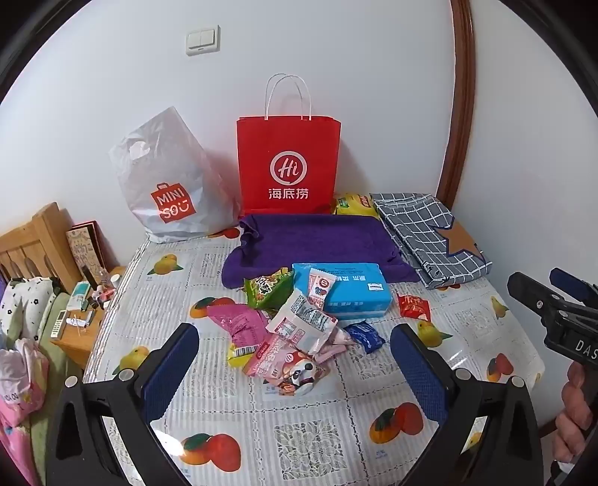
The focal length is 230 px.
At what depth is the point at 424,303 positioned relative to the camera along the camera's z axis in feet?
1.254

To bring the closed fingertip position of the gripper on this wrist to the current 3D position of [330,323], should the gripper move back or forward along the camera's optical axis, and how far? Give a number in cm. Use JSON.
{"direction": "forward", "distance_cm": 15.9}

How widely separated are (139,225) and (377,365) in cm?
77.4

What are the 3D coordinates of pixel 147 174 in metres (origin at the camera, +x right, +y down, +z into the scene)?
(-0.309, -0.178, 0.384)

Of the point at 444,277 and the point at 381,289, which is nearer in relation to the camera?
the point at 381,289

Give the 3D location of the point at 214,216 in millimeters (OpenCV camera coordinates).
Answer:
(-190, -102, 512)

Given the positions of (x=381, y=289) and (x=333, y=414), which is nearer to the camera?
(x=333, y=414)

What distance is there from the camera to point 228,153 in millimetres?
559

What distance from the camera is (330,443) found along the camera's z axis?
0.212 meters

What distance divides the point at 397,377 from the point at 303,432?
0.502ft

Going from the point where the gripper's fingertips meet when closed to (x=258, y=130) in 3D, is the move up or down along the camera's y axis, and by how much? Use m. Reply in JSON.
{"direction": "up", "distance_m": 0.310}

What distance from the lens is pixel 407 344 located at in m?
0.086

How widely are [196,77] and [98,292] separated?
0.723m

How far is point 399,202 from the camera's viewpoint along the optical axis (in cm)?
61.7

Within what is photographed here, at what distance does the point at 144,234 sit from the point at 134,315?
42.6 cm

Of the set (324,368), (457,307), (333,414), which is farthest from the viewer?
(457,307)

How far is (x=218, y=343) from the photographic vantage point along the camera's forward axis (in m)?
0.322

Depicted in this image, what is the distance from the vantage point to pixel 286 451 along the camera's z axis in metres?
0.203

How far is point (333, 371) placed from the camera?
29.2 cm

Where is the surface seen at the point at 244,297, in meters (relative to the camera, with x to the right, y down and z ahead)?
(-0.089, 0.067, 0.399)

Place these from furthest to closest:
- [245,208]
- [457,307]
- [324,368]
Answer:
[245,208] → [457,307] → [324,368]

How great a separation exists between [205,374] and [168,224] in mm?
364

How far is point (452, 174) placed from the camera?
0.632 meters

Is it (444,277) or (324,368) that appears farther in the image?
(444,277)

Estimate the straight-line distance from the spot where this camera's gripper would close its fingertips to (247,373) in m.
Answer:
0.165

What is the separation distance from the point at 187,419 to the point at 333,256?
41.1 centimetres

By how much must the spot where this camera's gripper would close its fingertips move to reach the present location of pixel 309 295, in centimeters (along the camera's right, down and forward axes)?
(2.0, 1.6, 18.8)
